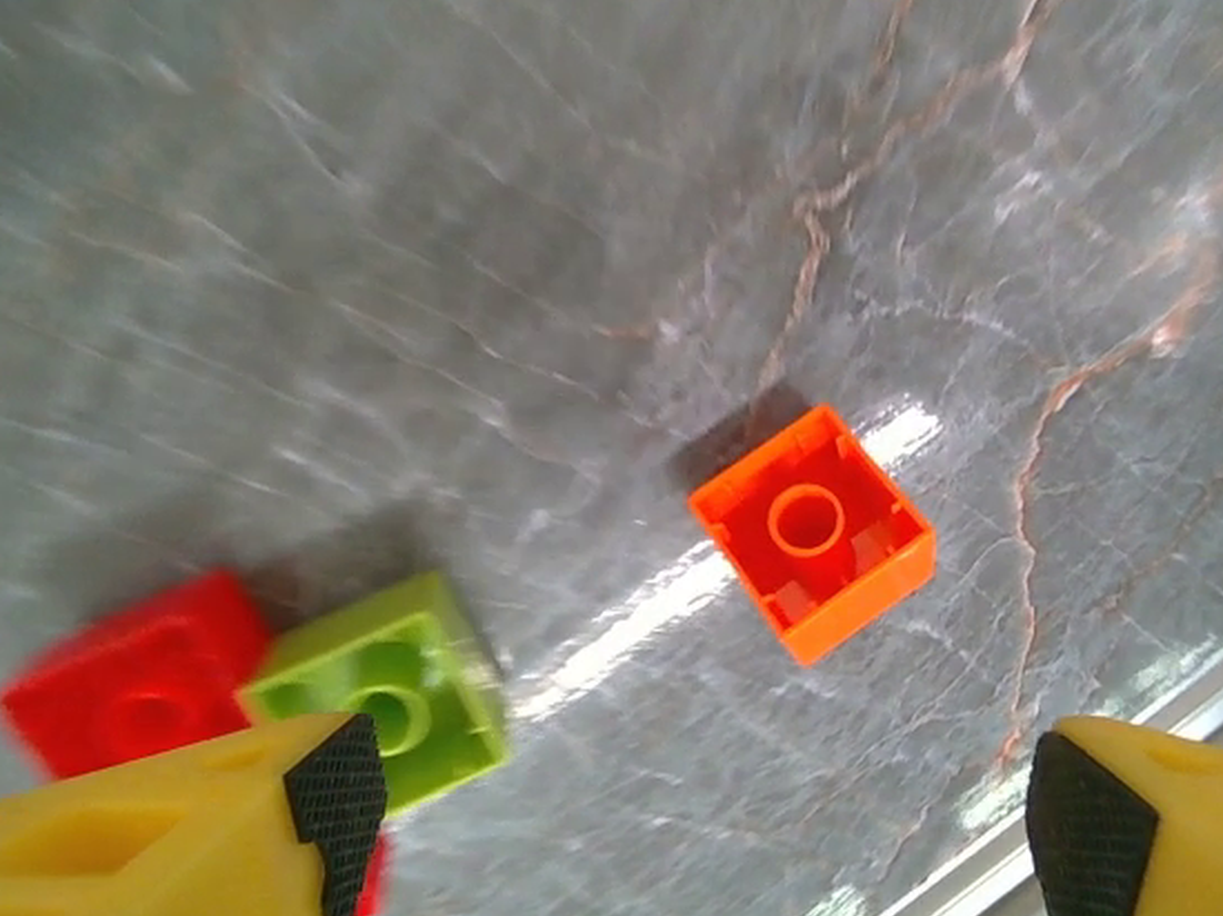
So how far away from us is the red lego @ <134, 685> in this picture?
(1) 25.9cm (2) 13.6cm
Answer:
(2)
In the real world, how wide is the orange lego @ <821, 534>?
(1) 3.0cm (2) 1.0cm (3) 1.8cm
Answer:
(1)
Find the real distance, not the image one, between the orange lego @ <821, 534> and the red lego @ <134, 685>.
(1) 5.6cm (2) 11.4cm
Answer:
(2)
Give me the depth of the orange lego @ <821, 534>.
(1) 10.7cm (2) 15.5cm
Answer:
(2)
